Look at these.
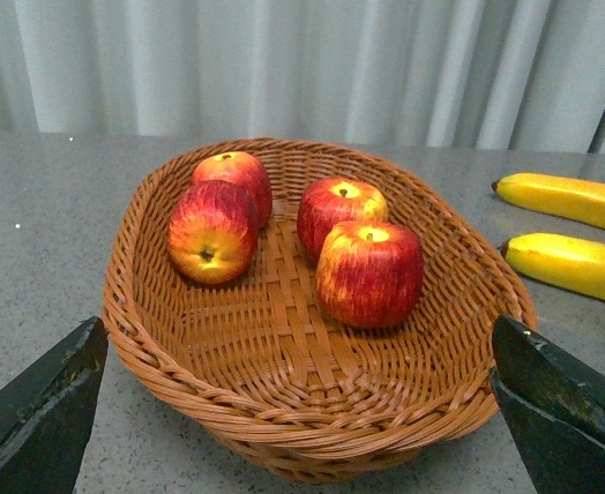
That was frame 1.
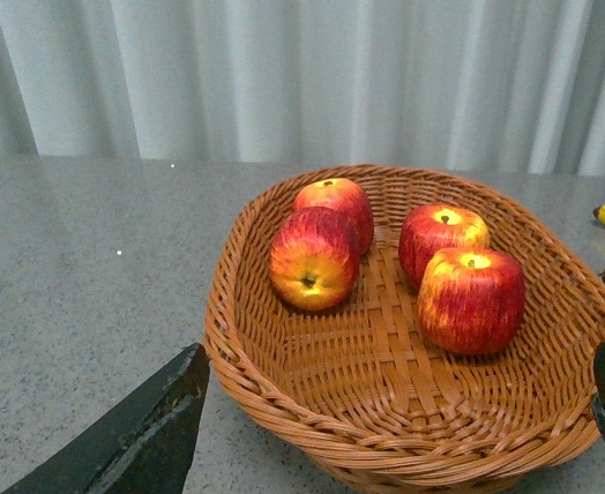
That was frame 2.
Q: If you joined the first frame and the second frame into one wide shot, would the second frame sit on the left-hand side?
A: yes
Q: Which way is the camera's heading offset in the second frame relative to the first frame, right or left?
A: left
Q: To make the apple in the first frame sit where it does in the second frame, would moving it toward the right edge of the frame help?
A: yes
